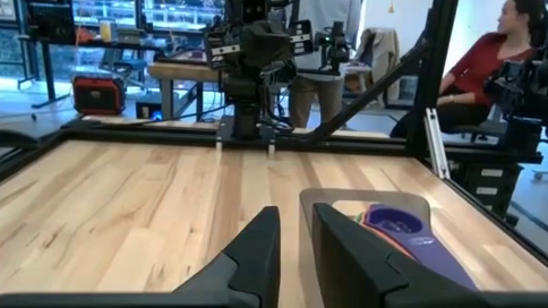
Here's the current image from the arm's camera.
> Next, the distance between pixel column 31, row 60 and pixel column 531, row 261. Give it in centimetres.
roughly 425.8 cm
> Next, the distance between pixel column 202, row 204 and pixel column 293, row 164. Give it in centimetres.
roughly 23.0 cm
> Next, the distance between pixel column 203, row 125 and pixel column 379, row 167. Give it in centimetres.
roughly 39.9 cm
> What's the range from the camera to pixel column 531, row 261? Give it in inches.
Around 17.5 in.
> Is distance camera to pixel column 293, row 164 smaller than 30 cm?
no
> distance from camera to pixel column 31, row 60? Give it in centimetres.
I'd say 353.9 cm.
